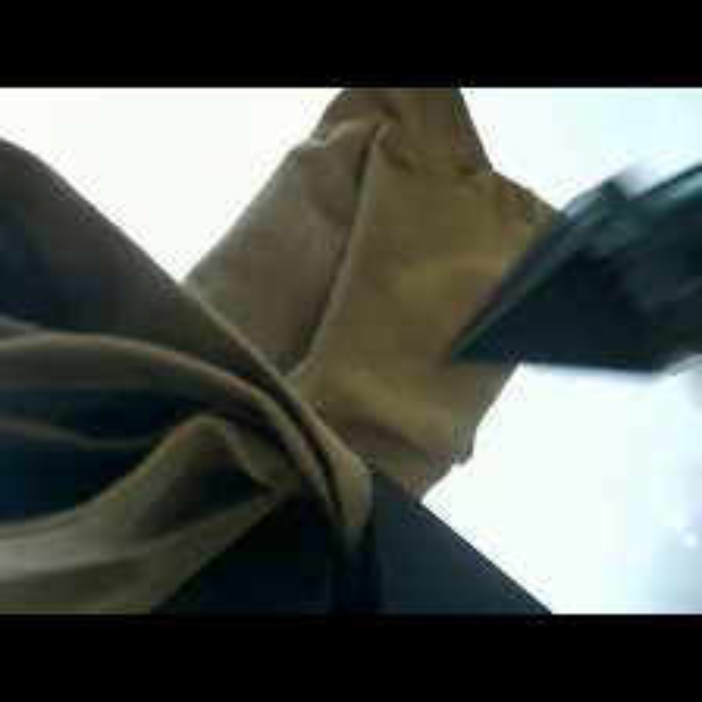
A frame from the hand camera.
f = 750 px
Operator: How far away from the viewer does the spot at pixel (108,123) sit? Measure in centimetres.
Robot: 40.6 centimetres
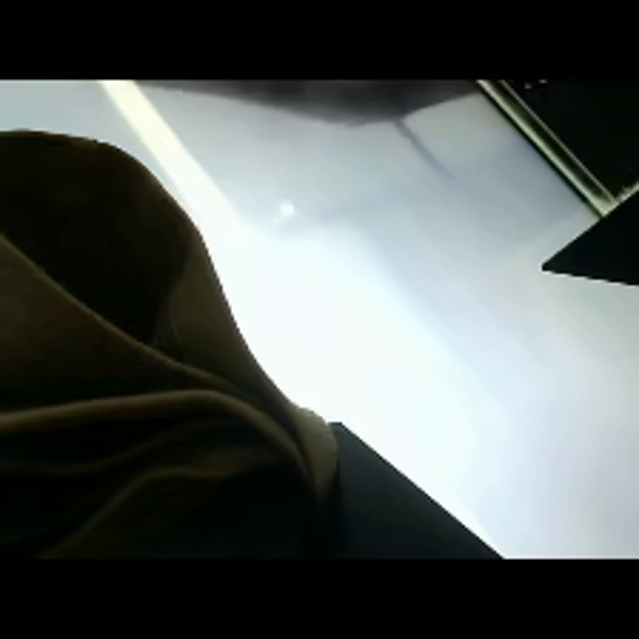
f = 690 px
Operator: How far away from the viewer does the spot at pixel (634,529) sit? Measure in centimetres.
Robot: 45.8 centimetres
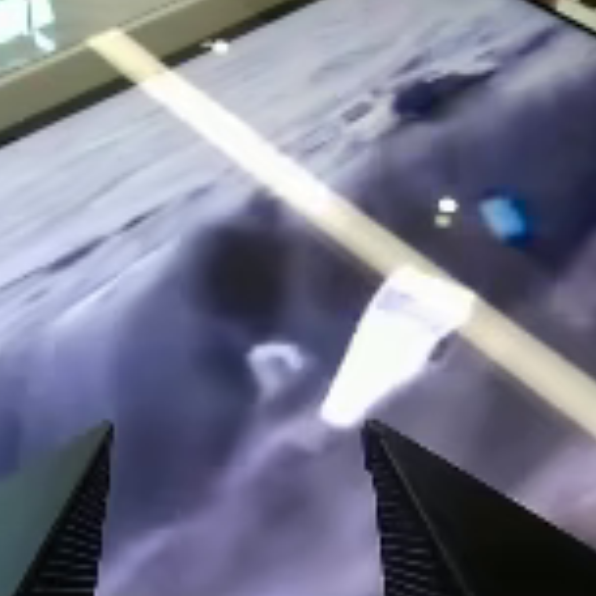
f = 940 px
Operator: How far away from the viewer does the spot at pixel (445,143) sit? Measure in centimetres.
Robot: 84.4 centimetres
